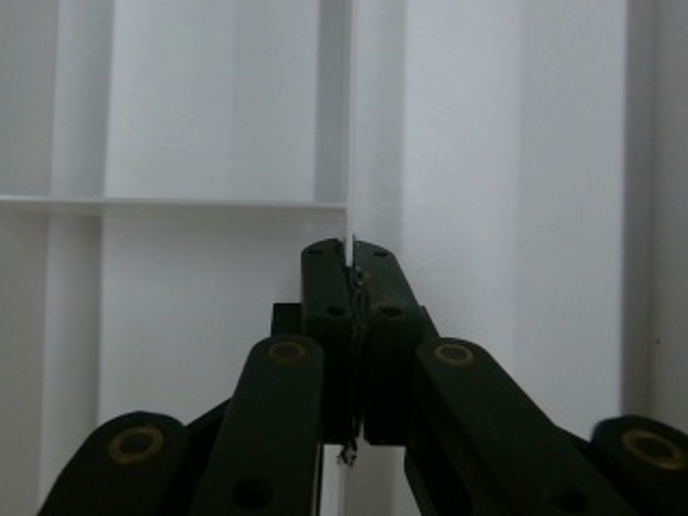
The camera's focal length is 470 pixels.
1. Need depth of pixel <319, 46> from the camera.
14.5 cm
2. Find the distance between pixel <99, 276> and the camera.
14.3 cm
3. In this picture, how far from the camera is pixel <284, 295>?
14.5 cm
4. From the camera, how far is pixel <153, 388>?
14.2 cm
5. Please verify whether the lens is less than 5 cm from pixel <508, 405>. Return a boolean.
false
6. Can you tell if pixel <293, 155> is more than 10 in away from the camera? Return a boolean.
false
